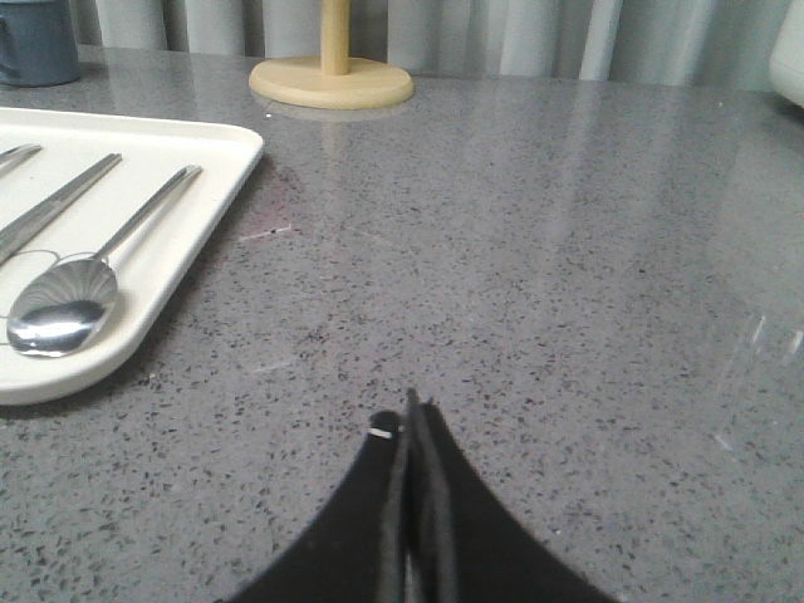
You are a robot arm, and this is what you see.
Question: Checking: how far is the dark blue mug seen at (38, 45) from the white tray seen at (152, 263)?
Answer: It comes to 32.7 centimetres.

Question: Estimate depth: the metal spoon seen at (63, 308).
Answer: The metal spoon seen at (63, 308) sits about 23.5 centimetres away.

